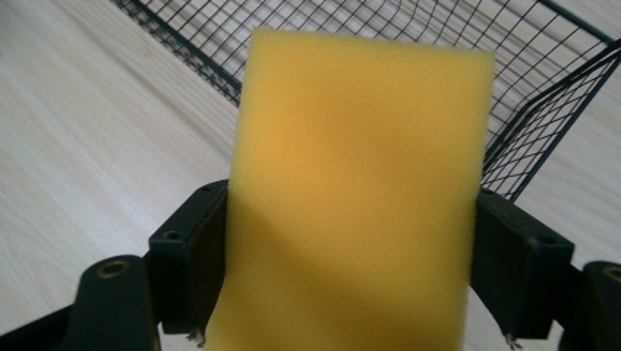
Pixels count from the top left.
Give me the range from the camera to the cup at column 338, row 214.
Not found
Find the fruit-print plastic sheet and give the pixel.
Not in the image
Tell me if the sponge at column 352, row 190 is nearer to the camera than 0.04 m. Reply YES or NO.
NO
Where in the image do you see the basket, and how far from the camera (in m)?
column 541, row 110, 0.223 m
